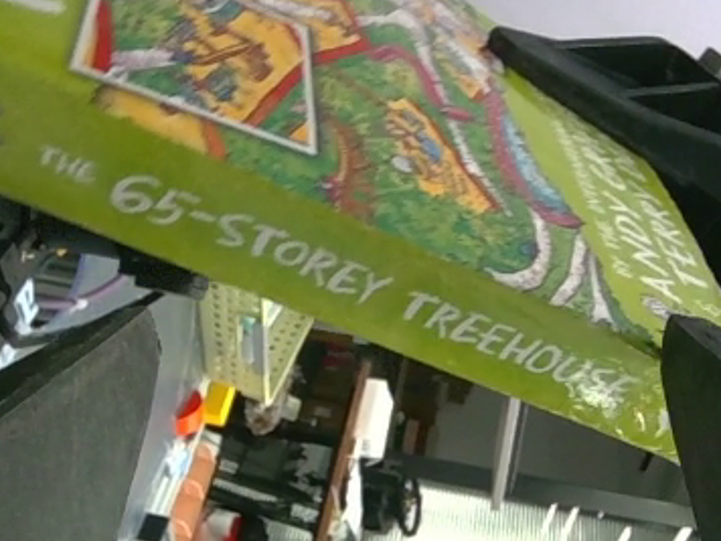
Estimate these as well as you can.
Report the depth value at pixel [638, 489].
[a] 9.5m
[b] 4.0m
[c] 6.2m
b
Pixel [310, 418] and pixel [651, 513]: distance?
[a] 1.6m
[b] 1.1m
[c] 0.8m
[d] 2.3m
a
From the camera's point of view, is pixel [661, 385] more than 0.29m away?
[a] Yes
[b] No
b
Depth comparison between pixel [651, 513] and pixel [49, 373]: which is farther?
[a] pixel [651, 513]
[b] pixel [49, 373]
a
